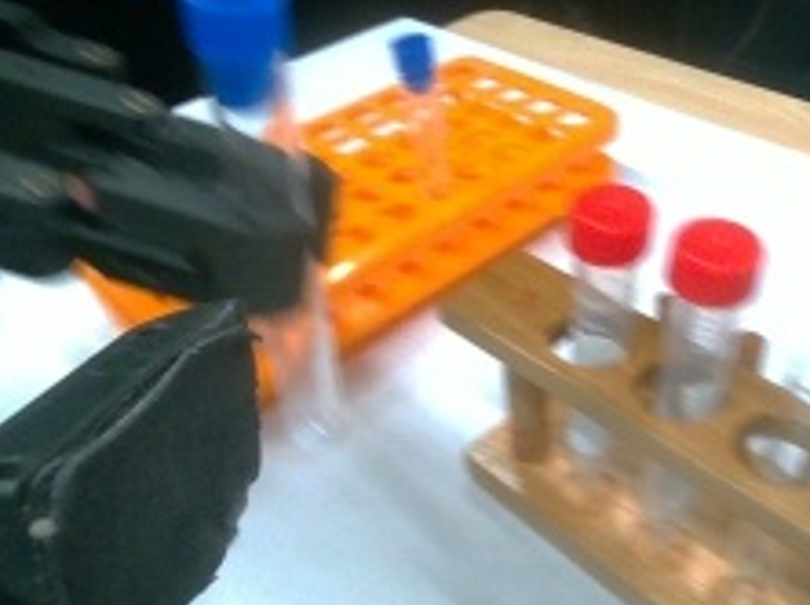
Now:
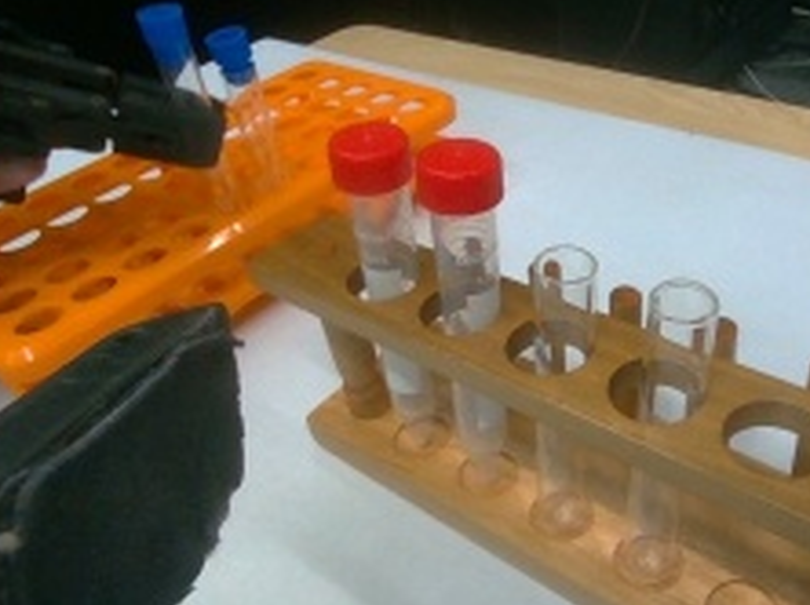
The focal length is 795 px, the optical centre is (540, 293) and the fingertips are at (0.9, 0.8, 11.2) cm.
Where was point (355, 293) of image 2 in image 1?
[553, 349]
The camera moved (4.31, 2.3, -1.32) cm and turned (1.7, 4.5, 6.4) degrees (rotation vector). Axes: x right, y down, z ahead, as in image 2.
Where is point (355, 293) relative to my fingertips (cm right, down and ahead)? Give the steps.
Same point in image 1: (553, 349)
Lens distortion: small
With the camera's turn undone = (553, 349) rotated by (-1.7, -4.5, -6.4) degrees = (498, 375)
Disparity in x = 498 - 355 = 143 px
Pixels from centre = 498 - 540 = -42 px
Depth = (focal length * move right - pixels from centre * move ahead) / disparity = (795 * 4.31 - (-42) * (-1.32)) / 143 = (3426.45 - 55.44) / 143 = 3371.01 / 143 = 23.6 cm
Right of the camera = (x - centre x) * depth / focal length = (355 - 540) * 23.6 / 795 = -5.5 cm
Down from the camera = (y - centre y) * depth / focal length = (293 - 293) * 23.6 / 795 = 0.0 cm
From the fingertips = (right, down, depth) - fingertips = (-5.5, 0.0, 23.6) - (0.9, 0.8, 11.2) = (-6.4, -0.8, 12.4) cm
Would closing now pinch that exact spot? no
